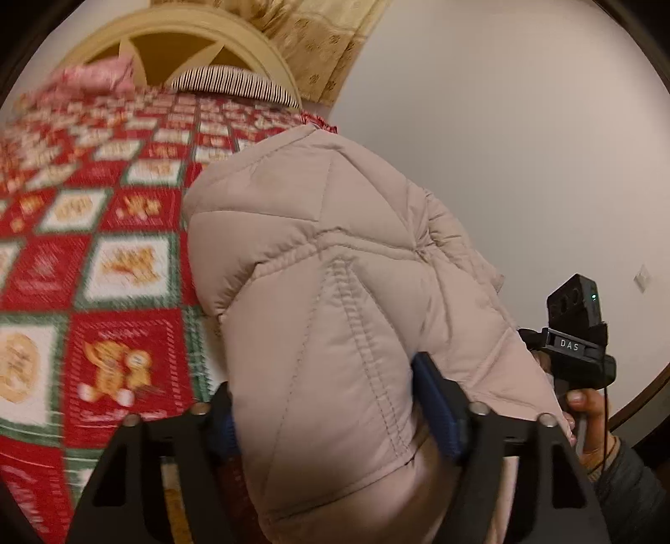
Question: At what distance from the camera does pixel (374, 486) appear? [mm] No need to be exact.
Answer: Somewhere near 76 millimeters.

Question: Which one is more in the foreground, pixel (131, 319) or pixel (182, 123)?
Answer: Looks like pixel (131, 319).

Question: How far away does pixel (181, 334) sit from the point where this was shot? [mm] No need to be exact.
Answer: It's about 154 millimeters away.

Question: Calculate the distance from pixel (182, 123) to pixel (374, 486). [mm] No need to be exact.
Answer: That's roughly 740 millimeters.

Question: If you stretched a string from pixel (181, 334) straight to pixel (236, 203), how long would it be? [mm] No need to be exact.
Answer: Best guess: 103 millimeters.

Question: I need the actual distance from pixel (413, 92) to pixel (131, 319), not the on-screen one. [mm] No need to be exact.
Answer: About 1701 millimeters, straight-line.

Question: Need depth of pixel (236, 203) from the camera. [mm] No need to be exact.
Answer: Maybe 113 millimeters.

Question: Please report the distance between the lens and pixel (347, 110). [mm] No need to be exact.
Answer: Somewhere near 1440 millimeters.

